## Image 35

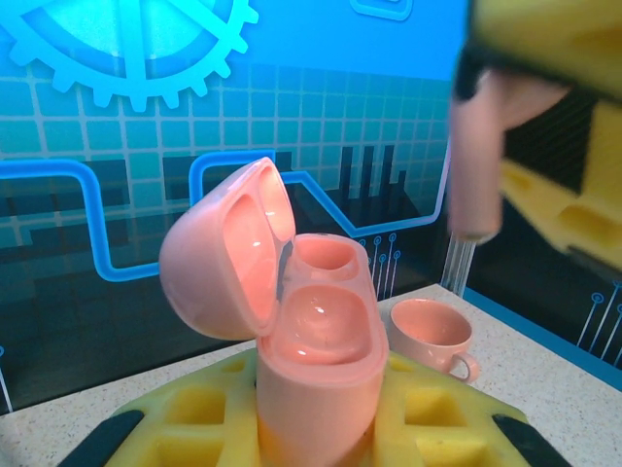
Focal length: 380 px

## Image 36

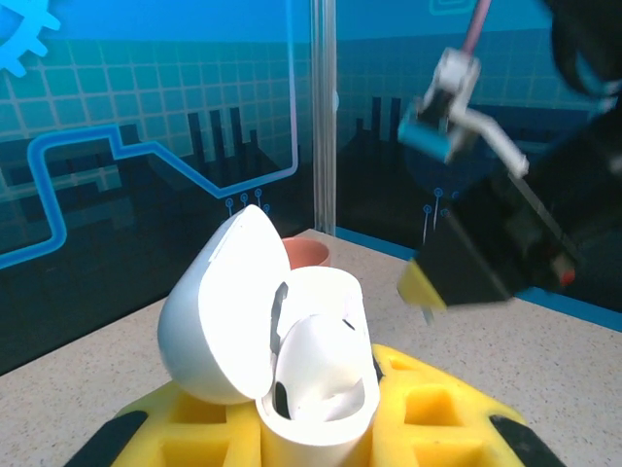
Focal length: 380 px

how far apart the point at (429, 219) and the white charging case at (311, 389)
74.6 cm.
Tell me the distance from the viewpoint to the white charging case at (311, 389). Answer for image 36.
6.1 cm.
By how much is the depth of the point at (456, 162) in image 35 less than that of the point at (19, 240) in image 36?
43.2 cm.
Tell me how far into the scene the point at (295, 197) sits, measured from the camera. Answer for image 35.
56.3 cm.
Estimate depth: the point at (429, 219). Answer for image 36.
76.6 cm.
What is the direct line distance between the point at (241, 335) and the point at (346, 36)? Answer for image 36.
81.0 cm.
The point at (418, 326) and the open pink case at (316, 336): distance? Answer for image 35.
55.8 cm.
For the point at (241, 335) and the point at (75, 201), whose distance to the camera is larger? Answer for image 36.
The point at (75, 201).
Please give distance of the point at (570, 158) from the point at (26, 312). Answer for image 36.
62.0 cm.
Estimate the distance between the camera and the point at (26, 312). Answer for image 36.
50.5 cm.
